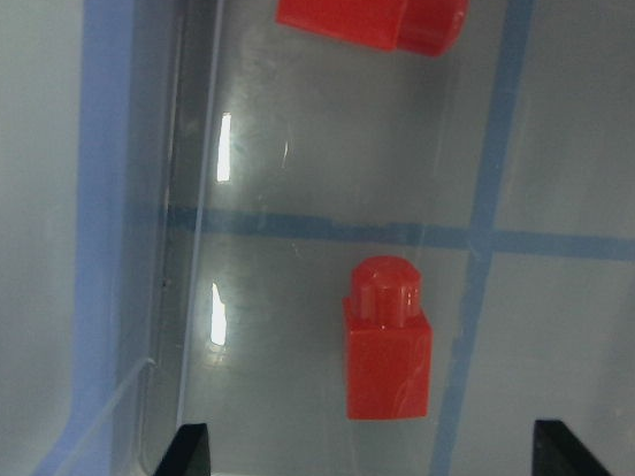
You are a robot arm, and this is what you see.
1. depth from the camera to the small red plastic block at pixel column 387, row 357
19.3 centimetres
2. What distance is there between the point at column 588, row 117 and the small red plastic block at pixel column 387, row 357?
12.2 centimetres
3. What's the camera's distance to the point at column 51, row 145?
12.7 centimetres
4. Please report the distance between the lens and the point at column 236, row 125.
20.5 centimetres
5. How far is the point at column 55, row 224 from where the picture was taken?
13.6 centimetres
